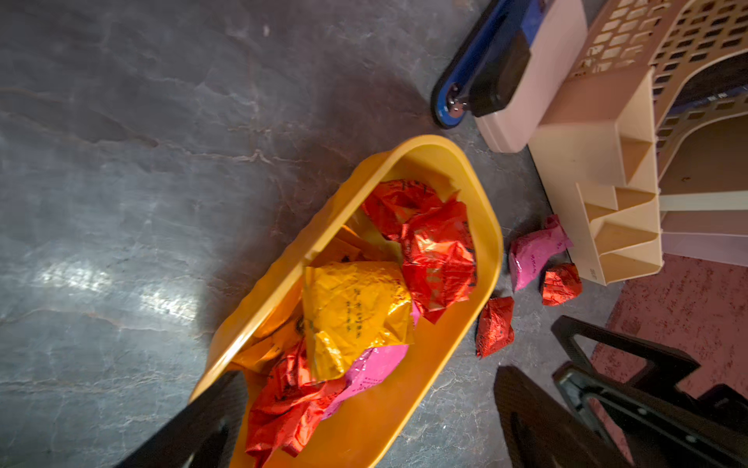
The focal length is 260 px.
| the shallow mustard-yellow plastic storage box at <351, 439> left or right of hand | left |
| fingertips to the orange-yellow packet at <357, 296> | 6.0cm |
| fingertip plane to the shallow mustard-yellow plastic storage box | 6.3cm |
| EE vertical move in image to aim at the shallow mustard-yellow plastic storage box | down |
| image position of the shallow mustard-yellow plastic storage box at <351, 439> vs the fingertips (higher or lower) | lower |
